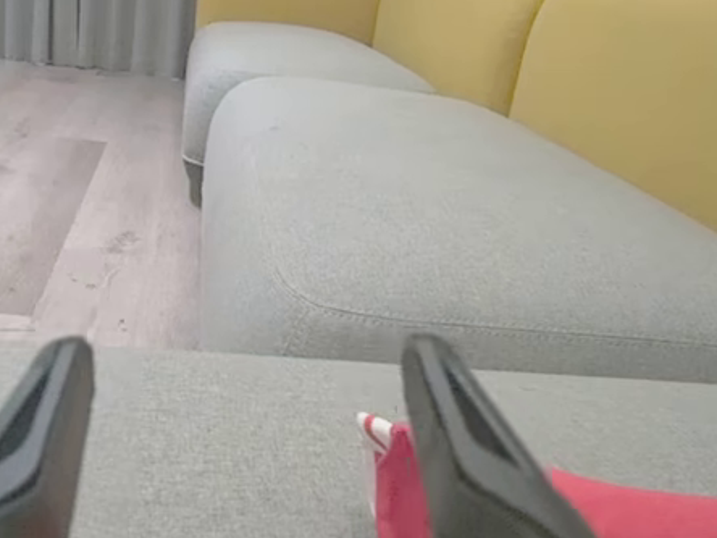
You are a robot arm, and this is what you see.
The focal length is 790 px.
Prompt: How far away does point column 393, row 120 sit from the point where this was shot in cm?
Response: 117.1

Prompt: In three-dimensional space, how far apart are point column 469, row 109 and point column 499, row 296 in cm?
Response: 92.7

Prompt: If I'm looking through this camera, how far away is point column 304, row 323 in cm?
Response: 60.2

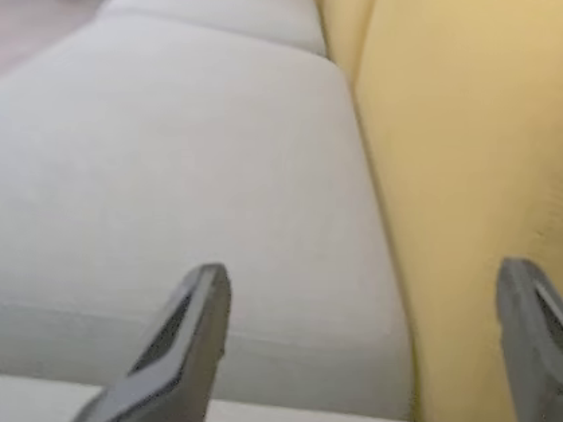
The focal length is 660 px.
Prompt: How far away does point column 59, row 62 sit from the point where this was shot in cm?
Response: 102.2

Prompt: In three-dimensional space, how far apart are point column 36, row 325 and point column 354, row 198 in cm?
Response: 39.6

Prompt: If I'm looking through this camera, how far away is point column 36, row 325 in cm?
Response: 52.5

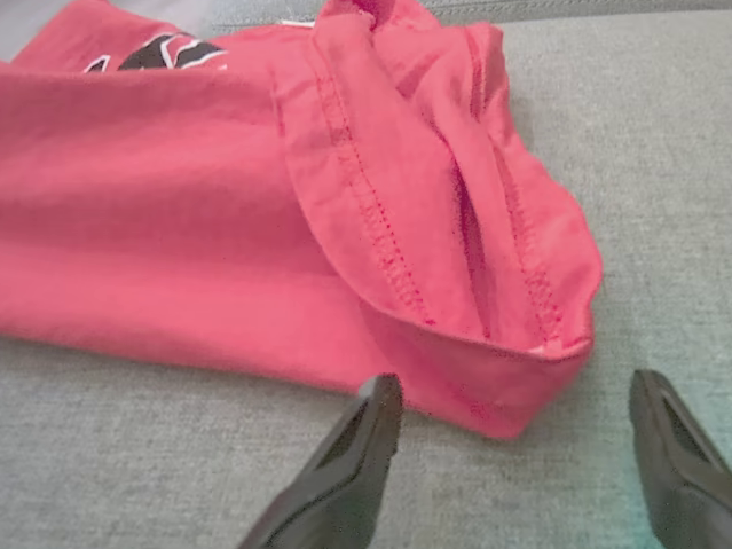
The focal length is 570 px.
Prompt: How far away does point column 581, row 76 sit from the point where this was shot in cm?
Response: 21.9

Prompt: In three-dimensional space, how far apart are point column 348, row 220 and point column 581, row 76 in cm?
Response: 13.8

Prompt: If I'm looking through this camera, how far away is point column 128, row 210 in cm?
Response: 16.8

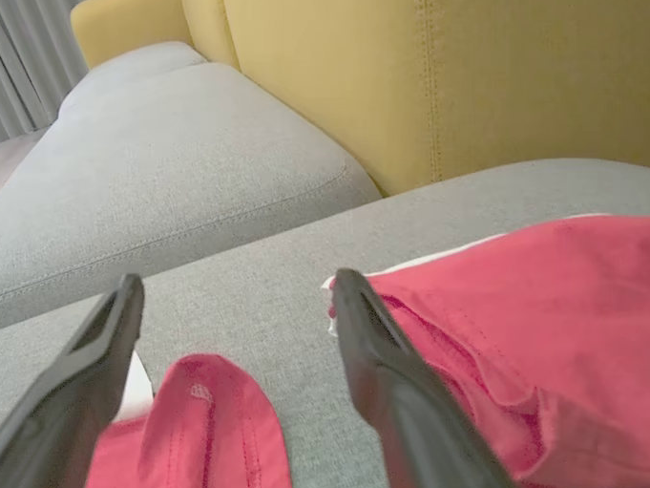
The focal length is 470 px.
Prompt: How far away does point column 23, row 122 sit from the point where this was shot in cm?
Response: 301.1

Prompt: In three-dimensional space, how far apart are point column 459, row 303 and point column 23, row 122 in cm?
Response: 368.3

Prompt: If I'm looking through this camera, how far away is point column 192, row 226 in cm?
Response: 47.9

